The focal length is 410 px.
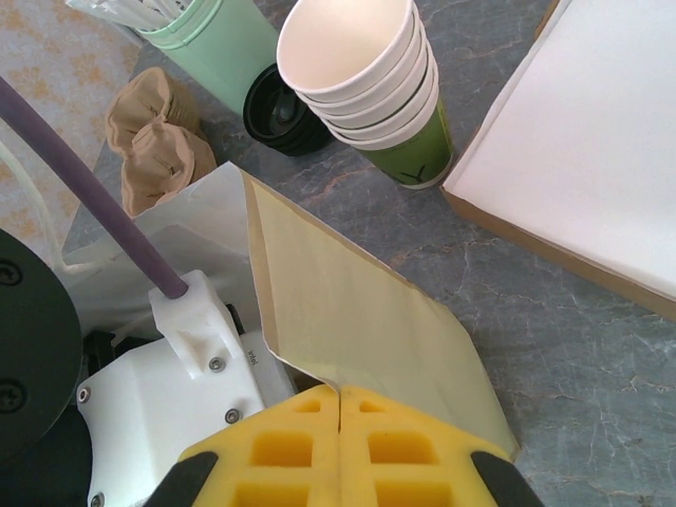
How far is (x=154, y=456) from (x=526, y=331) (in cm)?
26.4

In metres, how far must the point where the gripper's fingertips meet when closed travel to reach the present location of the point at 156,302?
0.085

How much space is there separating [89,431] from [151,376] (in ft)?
0.103

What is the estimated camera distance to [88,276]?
0.153 meters

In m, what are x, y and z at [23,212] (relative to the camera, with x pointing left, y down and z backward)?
(0.506, -0.059, -0.649)

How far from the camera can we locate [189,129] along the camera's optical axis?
48.9 centimetres

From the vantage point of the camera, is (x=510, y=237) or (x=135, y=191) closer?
(x=510, y=237)

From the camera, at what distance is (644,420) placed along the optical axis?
0.865ft

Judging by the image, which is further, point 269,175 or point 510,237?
point 269,175

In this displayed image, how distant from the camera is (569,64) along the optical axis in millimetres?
304

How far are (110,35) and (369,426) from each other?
34.15 inches

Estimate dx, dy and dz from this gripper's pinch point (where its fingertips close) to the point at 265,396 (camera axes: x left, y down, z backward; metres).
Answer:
(0.027, 0.016, -0.049)

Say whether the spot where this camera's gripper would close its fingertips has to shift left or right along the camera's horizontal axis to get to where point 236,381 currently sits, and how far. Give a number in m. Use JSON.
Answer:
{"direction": "left", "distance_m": 0.037}

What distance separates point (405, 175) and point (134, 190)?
0.298 meters

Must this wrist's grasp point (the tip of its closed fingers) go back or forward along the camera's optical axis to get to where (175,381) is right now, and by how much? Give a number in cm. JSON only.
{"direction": "forward", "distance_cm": 5.4}

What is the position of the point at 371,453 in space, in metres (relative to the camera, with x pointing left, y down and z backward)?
(-0.005, 0.034, -0.068)

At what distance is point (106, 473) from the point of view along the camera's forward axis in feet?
0.471

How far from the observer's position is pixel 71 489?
0.452 feet

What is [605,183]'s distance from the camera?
0.271 meters

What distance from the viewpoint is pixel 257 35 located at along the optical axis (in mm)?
426

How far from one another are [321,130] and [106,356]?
1.012 ft

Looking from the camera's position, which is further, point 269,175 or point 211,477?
point 269,175

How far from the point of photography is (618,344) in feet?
0.921

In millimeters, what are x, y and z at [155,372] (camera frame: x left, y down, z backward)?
(69, 45, -151)

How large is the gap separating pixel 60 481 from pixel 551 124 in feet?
1.110

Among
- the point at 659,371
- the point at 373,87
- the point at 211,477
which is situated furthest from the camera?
the point at 659,371

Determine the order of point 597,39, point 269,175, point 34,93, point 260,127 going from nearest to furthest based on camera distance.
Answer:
point 597,39 < point 260,127 < point 269,175 < point 34,93
